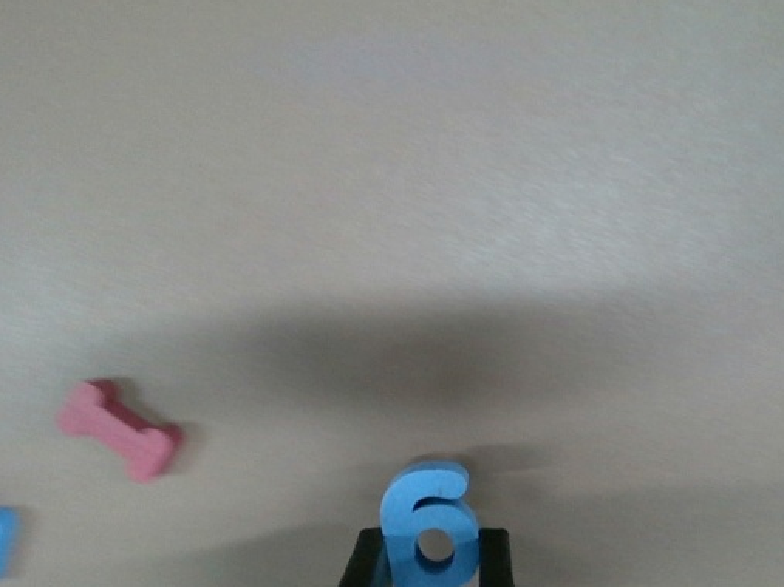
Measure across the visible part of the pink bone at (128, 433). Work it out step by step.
Real size ≈ 3.3 cm
Endpoints: (71, 394), (170, 463)
Size in pixels = √((170 - 71)² + (463 - 394)²) = 121 px
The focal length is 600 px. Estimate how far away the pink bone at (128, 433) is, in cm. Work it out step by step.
Depth = focal length · real size / size in pixels = 600 · 3.3 / 121 = 16.4 cm
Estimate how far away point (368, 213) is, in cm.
16.4
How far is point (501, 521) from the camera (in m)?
0.170
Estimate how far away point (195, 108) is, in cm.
16.4
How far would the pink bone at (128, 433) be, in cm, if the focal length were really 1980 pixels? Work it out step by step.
Depth = focal length · real size / size in pixels = 1980 · 3.3 / 121 = 54.0 cm
